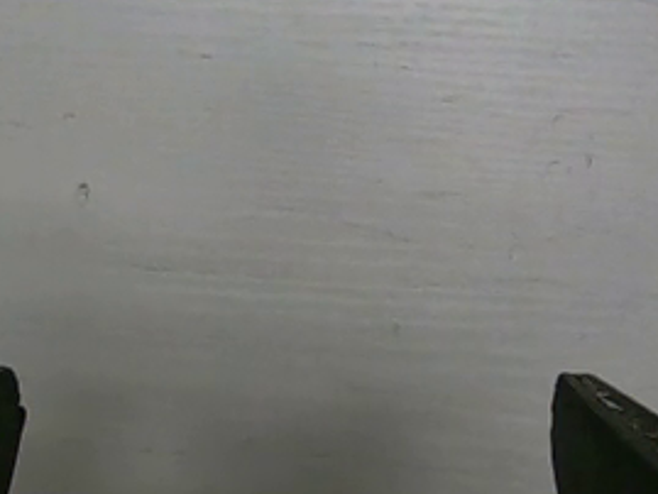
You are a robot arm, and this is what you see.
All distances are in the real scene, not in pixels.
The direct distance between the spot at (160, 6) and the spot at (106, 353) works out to 7.8 cm.
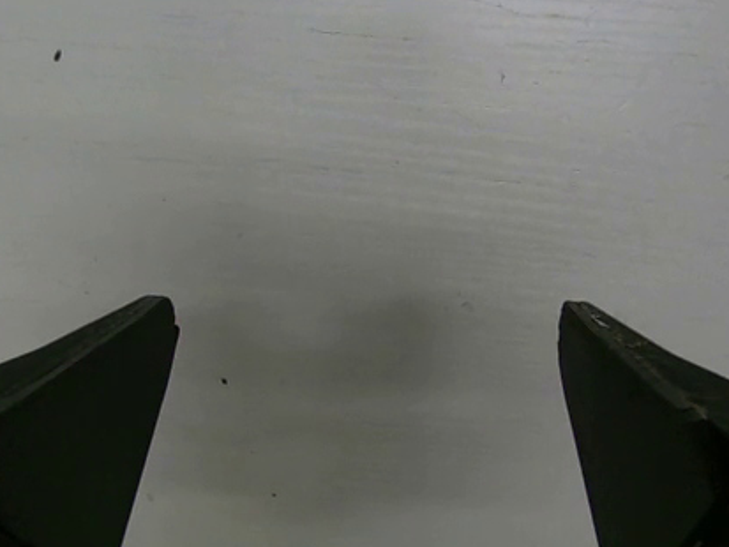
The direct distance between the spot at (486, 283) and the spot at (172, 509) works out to 14.8 cm.
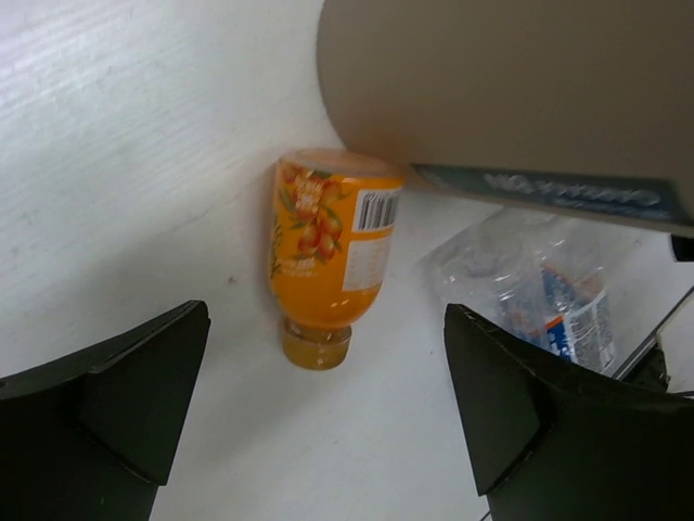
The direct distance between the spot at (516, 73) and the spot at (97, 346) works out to 14.3 cm.
